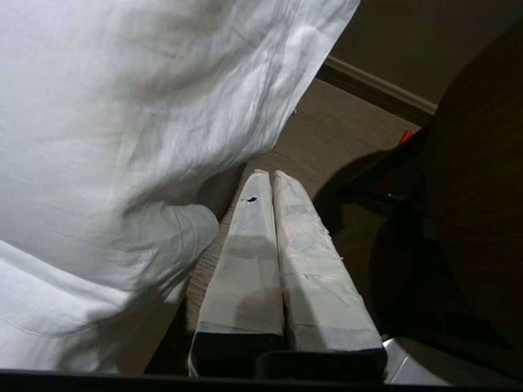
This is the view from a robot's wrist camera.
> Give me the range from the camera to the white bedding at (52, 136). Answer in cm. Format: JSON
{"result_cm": 12.9}
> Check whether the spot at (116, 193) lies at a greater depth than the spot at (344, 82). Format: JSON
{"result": false}
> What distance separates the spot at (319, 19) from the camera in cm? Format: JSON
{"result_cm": 22.4}
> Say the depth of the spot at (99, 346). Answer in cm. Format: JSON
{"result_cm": 20.5}
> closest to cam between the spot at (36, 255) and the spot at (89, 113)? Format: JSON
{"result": "spot at (89, 113)"}
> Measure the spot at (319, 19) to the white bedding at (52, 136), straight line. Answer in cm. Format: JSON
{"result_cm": 17.3}
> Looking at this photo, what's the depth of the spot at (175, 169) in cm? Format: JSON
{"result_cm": 16.6}
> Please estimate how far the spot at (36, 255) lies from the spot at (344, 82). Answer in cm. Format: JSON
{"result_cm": 78.8}
